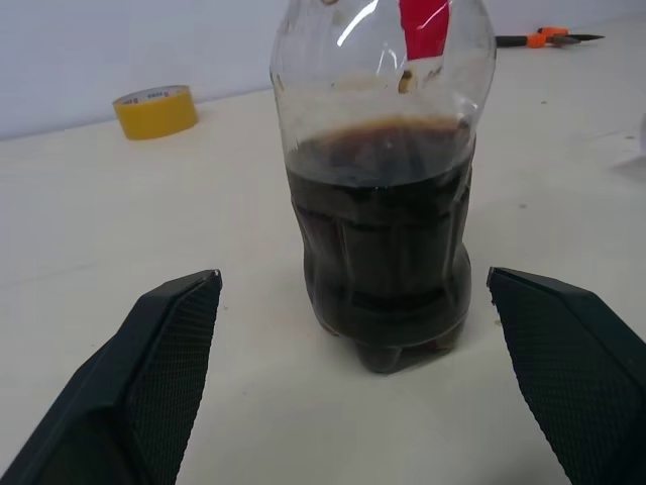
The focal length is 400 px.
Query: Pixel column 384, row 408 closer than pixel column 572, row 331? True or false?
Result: false
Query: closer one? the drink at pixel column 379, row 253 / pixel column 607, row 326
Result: Pixel column 607, row 326 is the nearer one.
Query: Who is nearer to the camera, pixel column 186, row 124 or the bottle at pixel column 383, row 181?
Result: Should be the bottle at pixel column 383, row 181.
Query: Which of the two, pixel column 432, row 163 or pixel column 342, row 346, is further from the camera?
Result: pixel column 342, row 346
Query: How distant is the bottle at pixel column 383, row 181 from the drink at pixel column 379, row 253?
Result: Looks like 2.5 cm.
